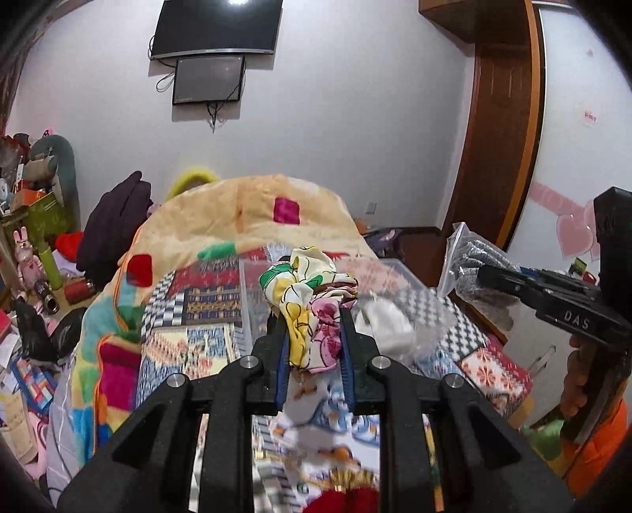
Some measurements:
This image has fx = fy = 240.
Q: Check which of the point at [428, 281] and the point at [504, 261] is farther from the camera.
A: point at [428, 281]
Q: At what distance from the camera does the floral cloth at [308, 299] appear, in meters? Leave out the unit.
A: 0.115
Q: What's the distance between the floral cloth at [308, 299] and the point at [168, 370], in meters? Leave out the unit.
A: 0.228
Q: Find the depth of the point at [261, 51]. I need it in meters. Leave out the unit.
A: 0.977
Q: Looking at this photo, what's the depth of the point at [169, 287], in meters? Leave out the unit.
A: 0.406
